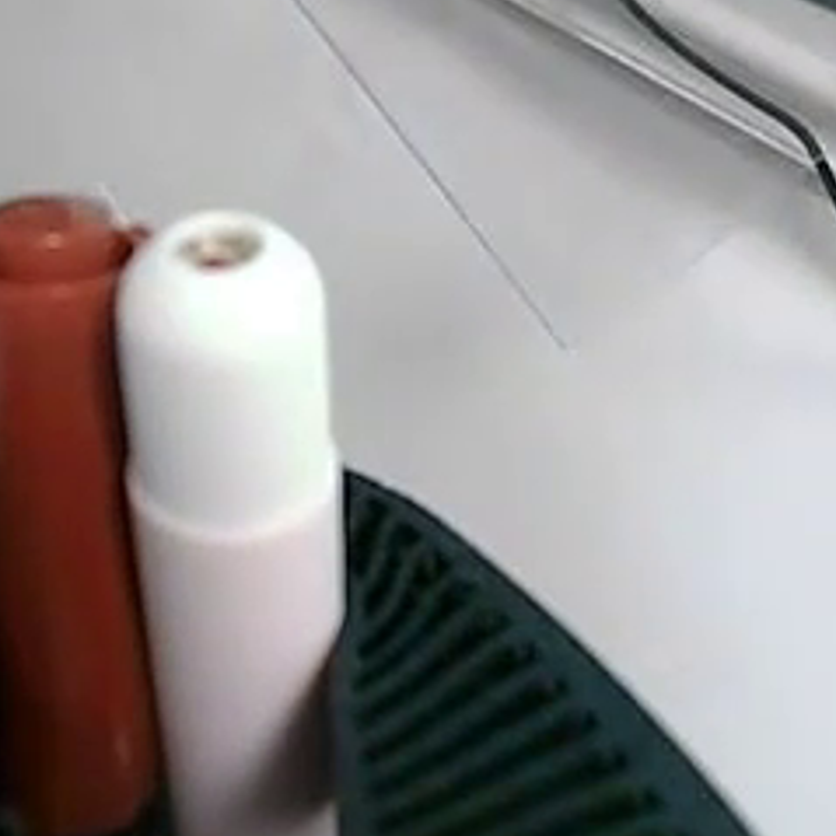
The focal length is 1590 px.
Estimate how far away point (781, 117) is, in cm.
44.6
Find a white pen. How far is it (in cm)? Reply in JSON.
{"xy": [239, 578], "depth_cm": 10.3}
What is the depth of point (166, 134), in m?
0.640
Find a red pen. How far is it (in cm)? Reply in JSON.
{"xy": [54, 543], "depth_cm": 10.5}
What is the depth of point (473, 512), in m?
0.555
